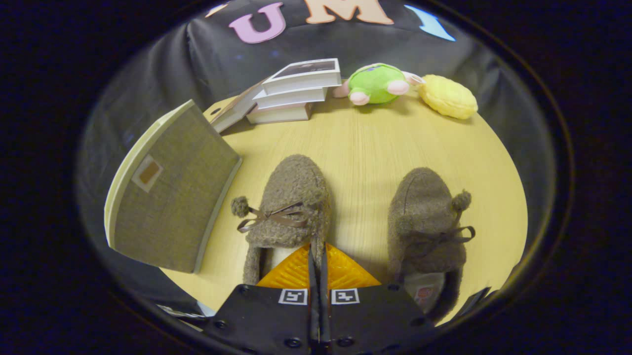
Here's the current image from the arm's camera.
Does the point at [406, 260] appear deeper in the image than the point at [194, 219]? (Y/N) -> N.
Does the point at [314, 137] appear deeper in the image than the point at [207, 183]? (Y/N) -> Y.
Does the point at [335, 258] appear deeper in the image than the point at [322, 155]? (Y/N) -> N.
Is the tabletop at [365, 143] less than 40 centimeters out from the lens? (Y/N) -> Y.
Where along the depth axis is the point at [360, 147], counting from the camera? Use centimetres. Number only. -> 25.8
Based on this photo, what's the distance between the tabletop at [365, 143] and the point at [194, 219]? Use centimetres. Number only. -> 31.7
